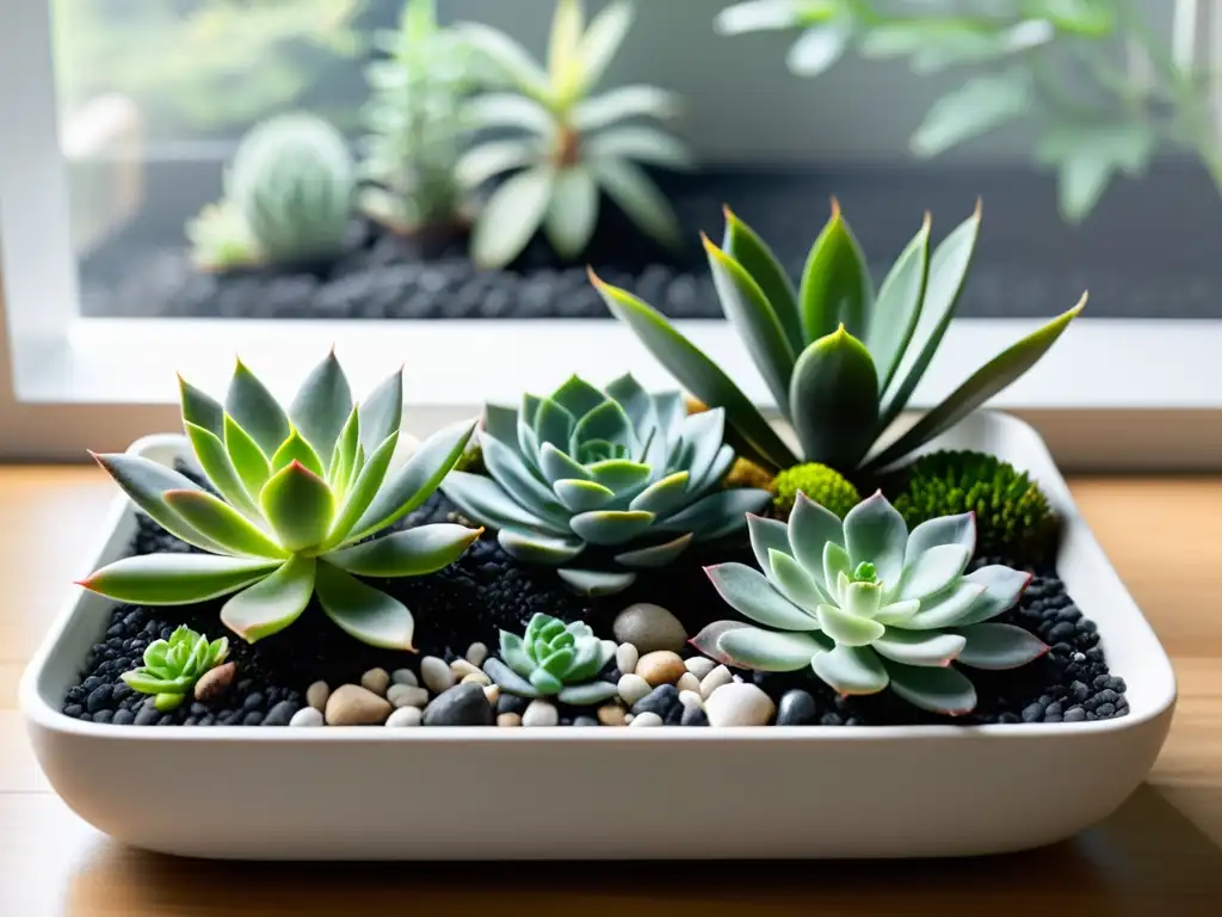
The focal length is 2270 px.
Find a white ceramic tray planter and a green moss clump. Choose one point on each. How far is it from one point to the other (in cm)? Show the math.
White ceramic tray planter: pixel (611, 764), depth ≈ 56.9 cm
Green moss clump: pixel (983, 497), depth ≈ 69.0 cm
Difference across the image ≈ 13.1 cm
Depth difference = 69.0 − 56.9 = 12.1 cm
Total distance = √(difference across the image² + depth difference²) = √(13.1² + 12.1²) = 17.8 cm
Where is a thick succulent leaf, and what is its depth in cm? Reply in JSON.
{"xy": [932, 313], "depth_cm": 69.7}
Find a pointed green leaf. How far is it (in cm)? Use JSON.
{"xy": [701, 376], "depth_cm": 69.4}
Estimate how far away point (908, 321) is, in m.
0.684
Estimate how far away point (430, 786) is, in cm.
57.0
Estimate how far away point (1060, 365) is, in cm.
85.3
